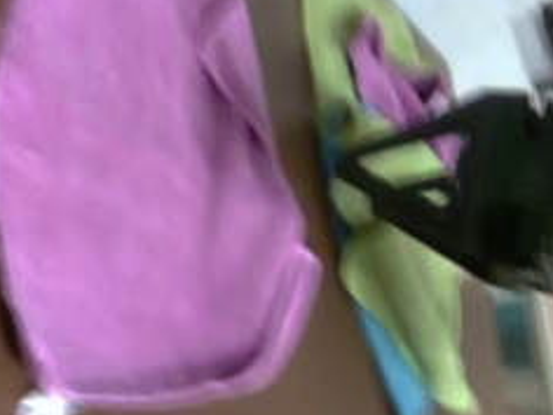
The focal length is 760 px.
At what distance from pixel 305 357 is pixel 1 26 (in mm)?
318

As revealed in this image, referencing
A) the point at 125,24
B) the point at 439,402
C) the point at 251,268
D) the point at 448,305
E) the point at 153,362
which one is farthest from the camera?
the point at 439,402

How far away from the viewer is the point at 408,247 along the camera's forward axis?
647mm

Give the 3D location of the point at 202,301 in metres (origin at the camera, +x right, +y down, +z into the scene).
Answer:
(-0.045, 0.055, 0.448)

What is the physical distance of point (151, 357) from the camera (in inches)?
15.51

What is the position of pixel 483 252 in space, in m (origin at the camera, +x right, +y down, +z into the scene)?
(0.084, 0.019, 0.342)

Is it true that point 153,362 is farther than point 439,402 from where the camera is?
No

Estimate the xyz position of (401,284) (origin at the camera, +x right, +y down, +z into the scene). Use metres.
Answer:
(0.098, 0.063, 0.650)

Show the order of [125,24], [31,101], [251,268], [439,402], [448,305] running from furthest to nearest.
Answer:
1. [439,402]
2. [448,305]
3. [251,268]
4. [125,24]
5. [31,101]

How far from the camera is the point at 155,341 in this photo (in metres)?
0.400

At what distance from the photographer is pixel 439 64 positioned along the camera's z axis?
107.9 cm

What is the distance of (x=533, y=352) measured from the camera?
46.58 inches

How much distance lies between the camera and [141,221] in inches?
16.31

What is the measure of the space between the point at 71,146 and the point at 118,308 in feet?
0.281

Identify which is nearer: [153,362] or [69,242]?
[69,242]

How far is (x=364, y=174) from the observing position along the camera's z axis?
36.9 cm

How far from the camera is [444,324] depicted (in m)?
0.683

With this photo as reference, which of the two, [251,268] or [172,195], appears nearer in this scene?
[172,195]

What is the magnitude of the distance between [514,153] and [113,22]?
23.0 centimetres

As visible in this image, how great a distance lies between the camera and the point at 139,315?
393mm

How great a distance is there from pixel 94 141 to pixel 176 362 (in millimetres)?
128

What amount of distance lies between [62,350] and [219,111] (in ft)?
0.762

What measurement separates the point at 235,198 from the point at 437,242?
174 millimetres
